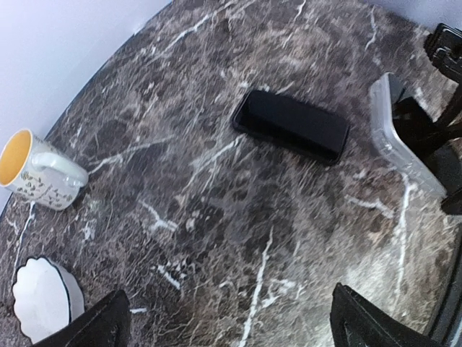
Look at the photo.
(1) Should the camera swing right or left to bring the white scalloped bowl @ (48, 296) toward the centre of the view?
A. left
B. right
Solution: A
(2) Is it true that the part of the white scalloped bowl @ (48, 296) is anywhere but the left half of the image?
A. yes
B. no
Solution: B
